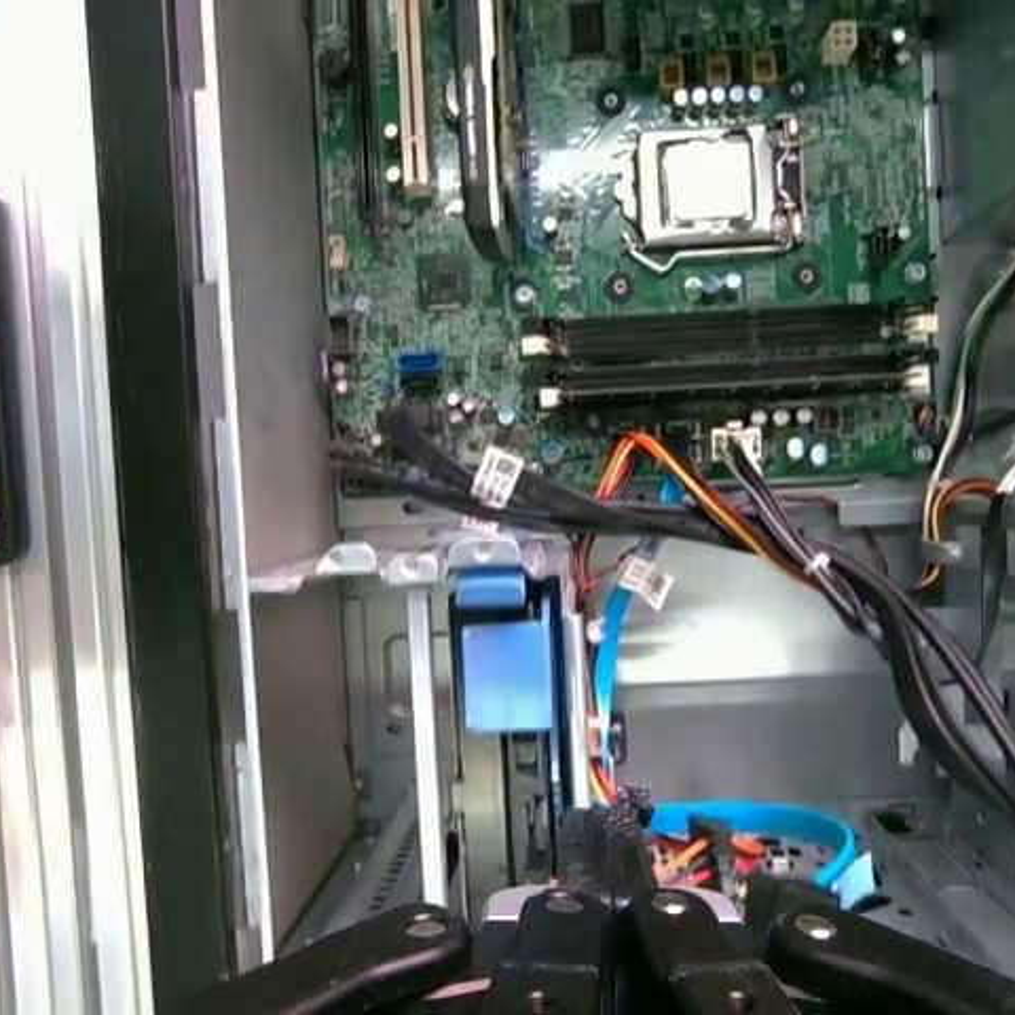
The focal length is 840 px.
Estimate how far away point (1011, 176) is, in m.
0.286
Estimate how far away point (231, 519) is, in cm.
19.5
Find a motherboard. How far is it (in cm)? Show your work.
Position in the image: (614, 216)
Endpoints: (326, 243), (929, 243)
Span in the image = 929 - 326 = 603 px
Actual span ≈ 24.3 cm
Depth = focal length * actual span / span in the image = 840 * 24.3 / 603 = 33.9 cm
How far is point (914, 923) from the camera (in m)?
0.278
